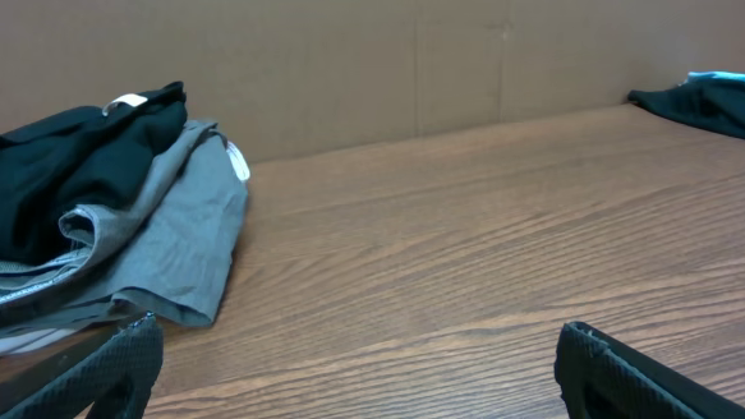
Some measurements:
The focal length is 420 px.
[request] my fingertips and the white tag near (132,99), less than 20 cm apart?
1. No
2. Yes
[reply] 1. No
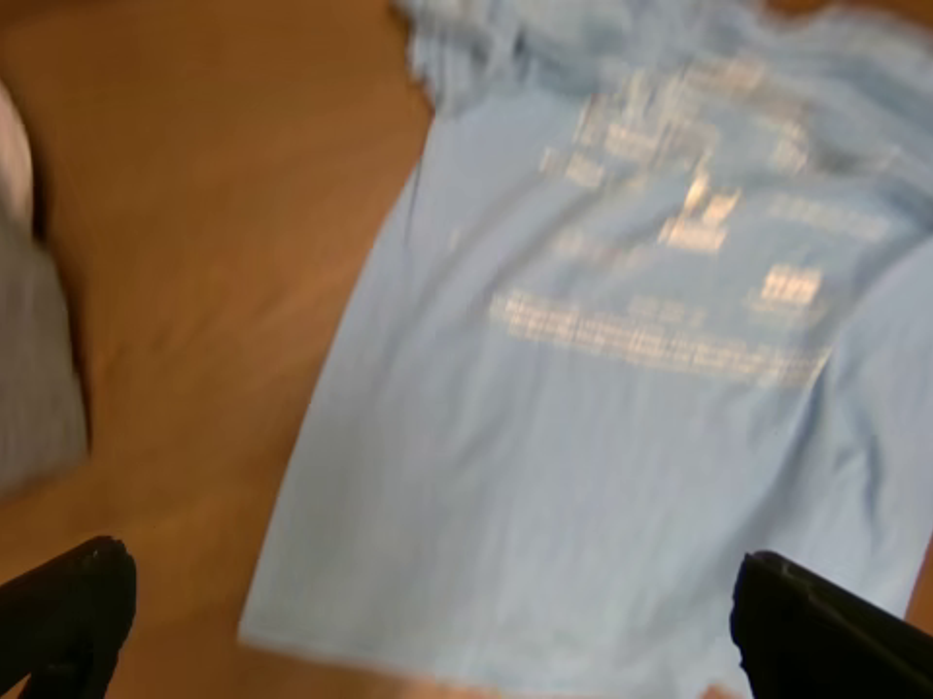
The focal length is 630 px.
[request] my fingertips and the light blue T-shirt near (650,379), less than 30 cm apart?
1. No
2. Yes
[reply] 1. No
